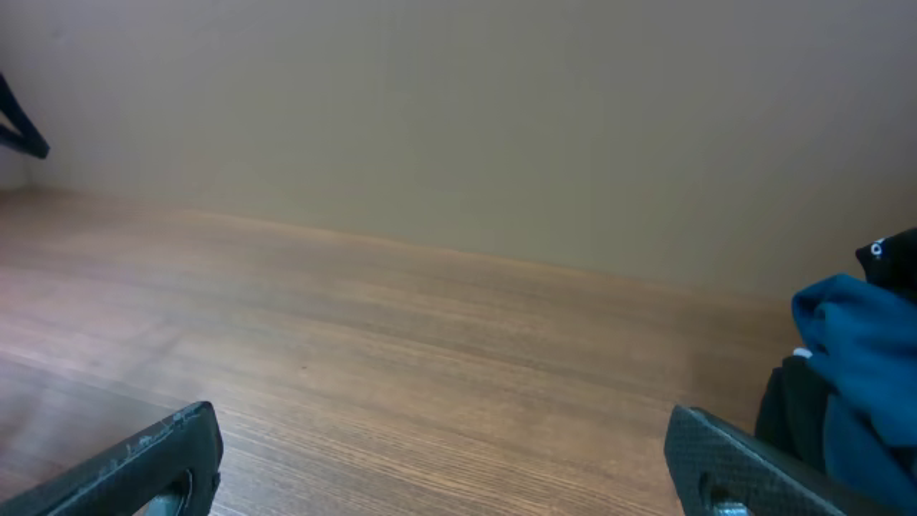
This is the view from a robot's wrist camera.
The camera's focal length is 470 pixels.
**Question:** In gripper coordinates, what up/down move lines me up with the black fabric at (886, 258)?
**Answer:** 6.2 centimetres down

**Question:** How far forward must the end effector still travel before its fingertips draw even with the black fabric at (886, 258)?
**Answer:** 22.0 centimetres

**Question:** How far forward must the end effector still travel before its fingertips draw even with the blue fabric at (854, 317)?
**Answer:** 19.3 centimetres

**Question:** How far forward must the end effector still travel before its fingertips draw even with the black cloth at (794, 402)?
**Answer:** 20.2 centimetres

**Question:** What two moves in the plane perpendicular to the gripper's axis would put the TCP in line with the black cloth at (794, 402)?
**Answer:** 25.7 centimetres right, 17.4 centimetres down

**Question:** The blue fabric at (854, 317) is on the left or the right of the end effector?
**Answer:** Right

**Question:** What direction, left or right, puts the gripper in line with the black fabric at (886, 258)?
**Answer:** Right

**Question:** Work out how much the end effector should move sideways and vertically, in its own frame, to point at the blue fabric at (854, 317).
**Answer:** 26.6 centimetres right, 9.3 centimetres down

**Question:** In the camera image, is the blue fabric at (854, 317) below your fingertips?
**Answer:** No

